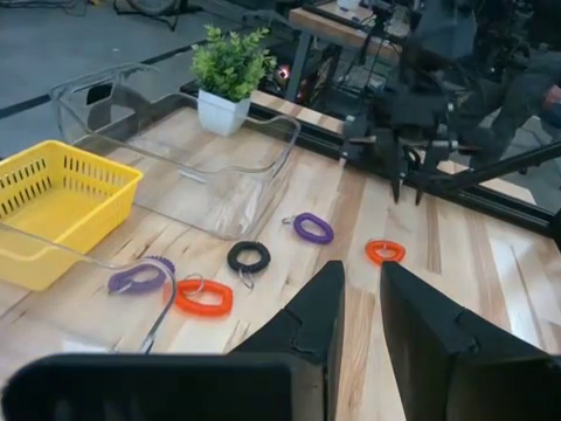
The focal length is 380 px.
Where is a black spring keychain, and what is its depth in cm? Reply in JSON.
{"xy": [246, 246], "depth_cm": 45.3}
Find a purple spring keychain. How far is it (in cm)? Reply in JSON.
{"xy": [305, 216], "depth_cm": 52.7}
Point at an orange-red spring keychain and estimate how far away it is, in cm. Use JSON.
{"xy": [378, 246], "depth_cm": 53.4}
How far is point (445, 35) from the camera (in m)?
0.400
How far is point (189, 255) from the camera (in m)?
0.425
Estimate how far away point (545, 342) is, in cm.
47.7
